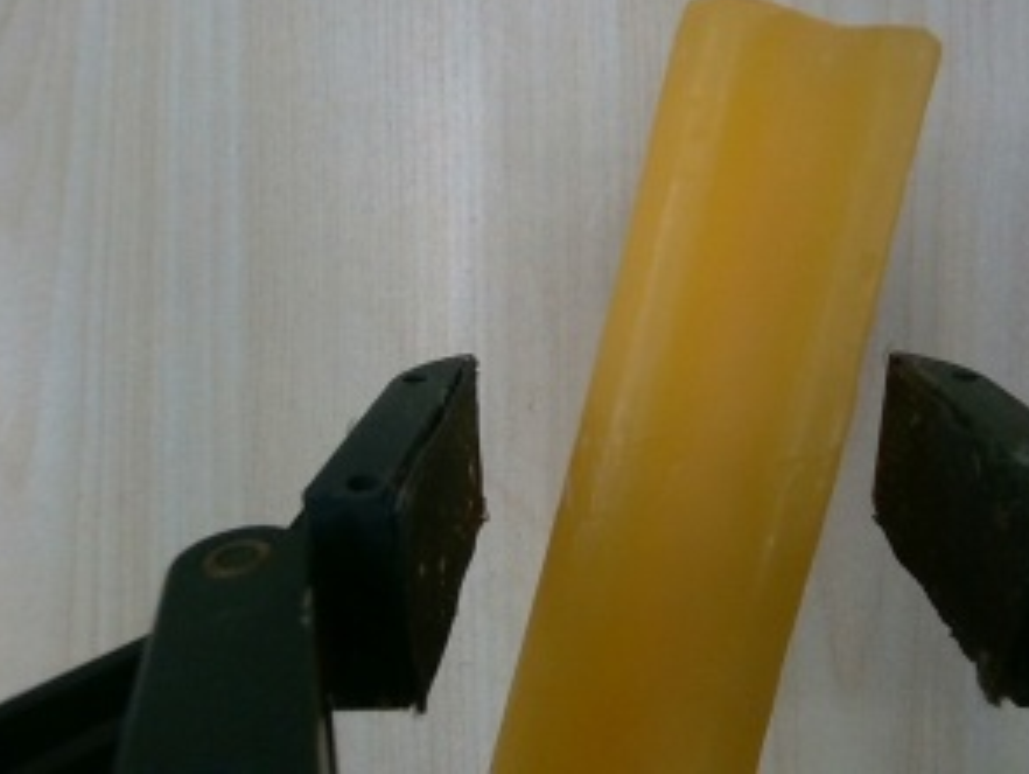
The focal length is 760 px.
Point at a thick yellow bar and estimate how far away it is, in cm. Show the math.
Location: (796, 92)
Edge pixels: (595, 372), (843, 434)
Span in pixels = √((843 − 595)² + (434 − 372)²) = 256 px
Actual span ≈ 3.1 cm
Depth = focal length × actual span ÷ span in pixels = 760 × 3.1 ÷ 256 = 9.2 cm
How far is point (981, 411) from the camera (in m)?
0.083
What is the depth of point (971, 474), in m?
0.081
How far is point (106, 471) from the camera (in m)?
0.165
